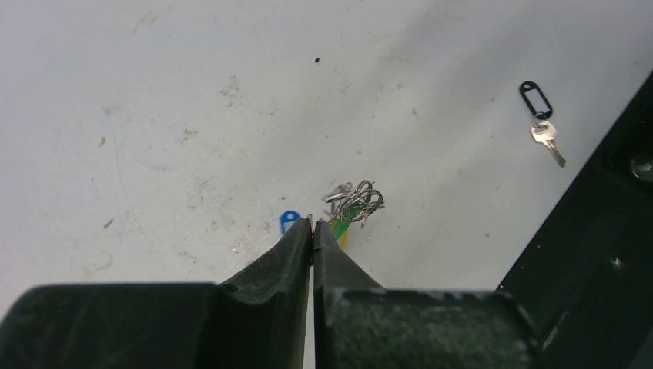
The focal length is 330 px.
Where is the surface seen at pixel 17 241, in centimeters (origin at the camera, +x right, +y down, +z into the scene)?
(-31.9, 5.4, 34.2)

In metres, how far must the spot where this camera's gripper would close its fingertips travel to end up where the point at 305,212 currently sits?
0.197

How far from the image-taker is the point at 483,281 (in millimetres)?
329

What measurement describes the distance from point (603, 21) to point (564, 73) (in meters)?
0.087

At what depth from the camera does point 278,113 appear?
14.49 inches

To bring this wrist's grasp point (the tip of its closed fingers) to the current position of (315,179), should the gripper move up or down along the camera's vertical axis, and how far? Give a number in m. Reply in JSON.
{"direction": "up", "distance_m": 0.027}

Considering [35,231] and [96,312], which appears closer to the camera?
[96,312]

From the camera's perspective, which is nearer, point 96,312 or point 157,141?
point 96,312

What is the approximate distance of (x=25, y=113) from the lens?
372 millimetres

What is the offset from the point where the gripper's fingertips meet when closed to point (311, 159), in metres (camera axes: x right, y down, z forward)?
(-0.009, -0.048, 0.207)

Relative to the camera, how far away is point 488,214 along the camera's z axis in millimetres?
343

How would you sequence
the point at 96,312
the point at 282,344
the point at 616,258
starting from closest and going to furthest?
the point at 96,312 < the point at 282,344 < the point at 616,258

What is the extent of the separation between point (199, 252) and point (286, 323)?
0.960 feet

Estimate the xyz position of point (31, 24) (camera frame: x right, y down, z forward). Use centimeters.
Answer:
(-35.1, -19.6, 39.5)

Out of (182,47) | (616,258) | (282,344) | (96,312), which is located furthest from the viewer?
(182,47)

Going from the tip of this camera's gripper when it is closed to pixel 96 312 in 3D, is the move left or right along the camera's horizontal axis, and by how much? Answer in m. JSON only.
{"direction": "left", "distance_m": 0.017}

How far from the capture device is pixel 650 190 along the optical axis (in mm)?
344

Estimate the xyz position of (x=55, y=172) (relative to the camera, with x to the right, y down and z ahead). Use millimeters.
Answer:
(-292, -18, 357)

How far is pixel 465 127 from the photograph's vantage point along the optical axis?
0.362 m

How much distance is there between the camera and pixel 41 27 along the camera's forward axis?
394mm

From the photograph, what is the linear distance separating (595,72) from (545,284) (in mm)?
249

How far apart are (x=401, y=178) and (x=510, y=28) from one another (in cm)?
22.7

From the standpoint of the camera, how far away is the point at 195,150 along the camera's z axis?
36.1 cm

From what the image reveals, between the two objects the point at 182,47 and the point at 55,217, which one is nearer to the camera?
the point at 55,217

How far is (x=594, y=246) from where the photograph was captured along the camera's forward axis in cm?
33.3

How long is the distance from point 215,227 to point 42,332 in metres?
0.325

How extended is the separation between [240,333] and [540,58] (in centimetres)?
45.4
